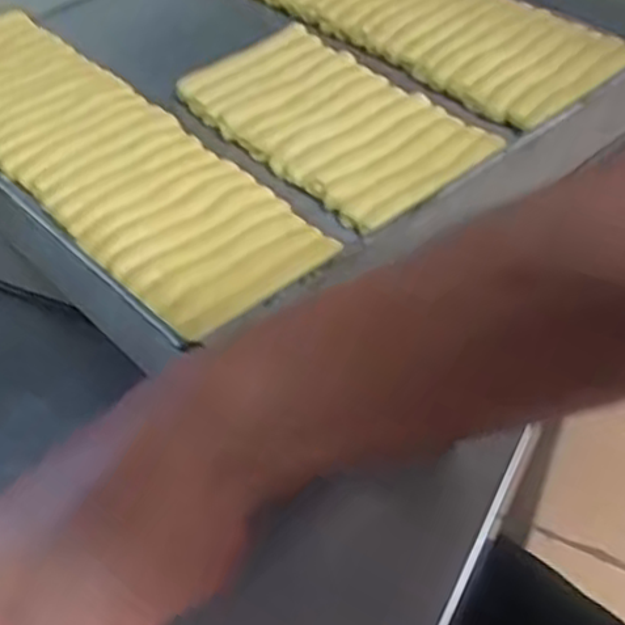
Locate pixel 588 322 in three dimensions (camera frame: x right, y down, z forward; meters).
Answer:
(0.082, 0.003, 0.268)

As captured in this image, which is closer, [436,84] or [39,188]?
[39,188]

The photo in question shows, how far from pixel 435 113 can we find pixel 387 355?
30.1 cm

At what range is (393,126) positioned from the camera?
0.509 meters

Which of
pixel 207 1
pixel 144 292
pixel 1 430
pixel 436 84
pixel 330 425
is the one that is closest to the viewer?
pixel 330 425

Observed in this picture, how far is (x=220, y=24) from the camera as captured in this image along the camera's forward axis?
64.6 centimetres

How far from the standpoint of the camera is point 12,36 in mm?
598

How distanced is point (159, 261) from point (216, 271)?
0.102ft

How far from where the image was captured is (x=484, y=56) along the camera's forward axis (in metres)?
0.564

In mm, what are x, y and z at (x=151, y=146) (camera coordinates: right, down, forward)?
(-94, -97, 505)

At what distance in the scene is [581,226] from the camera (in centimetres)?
26.1

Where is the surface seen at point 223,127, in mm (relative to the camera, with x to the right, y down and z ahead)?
(-54, -111, 527)

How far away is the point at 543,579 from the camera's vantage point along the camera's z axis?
0.595 meters

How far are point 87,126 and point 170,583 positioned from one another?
36.5cm

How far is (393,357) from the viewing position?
0.829 feet

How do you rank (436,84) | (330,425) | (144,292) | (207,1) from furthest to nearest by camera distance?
(207,1), (436,84), (144,292), (330,425)

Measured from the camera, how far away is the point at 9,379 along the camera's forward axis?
0.487 m

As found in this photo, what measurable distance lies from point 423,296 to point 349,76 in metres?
0.333

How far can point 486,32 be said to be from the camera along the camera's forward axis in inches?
22.16

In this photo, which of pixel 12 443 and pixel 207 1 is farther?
pixel 207 1

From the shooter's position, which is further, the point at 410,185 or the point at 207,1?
the point at 207,1

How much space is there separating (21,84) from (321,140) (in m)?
0.204

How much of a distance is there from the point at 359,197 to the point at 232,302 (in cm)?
9.9
